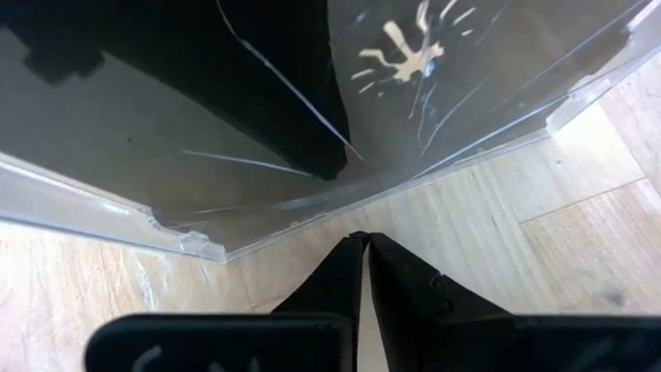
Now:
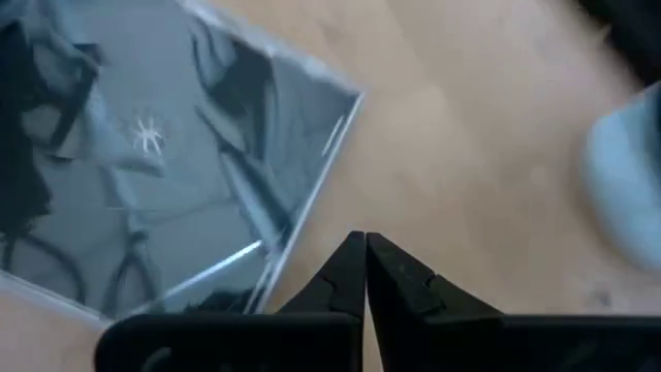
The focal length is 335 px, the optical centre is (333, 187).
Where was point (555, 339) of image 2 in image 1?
on the gripper
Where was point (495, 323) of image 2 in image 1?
on the gripper
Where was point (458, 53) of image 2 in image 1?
out of view
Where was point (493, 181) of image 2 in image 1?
out of view
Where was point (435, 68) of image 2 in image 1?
out of view
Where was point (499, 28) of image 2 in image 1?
out of view
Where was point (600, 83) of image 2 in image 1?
out of view
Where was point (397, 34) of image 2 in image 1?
out of view
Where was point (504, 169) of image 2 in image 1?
out of view
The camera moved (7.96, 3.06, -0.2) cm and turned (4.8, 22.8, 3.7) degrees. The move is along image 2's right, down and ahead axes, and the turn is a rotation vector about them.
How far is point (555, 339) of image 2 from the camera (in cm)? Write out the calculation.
In image 1: it moves with the camera, so can't triangulate
Depth by eye ≈ 3.5 cm
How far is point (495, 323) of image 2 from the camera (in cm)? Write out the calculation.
In image 1: it moves with the camera, so can't triangulate
Depth by eye ≈ 3.7 cm
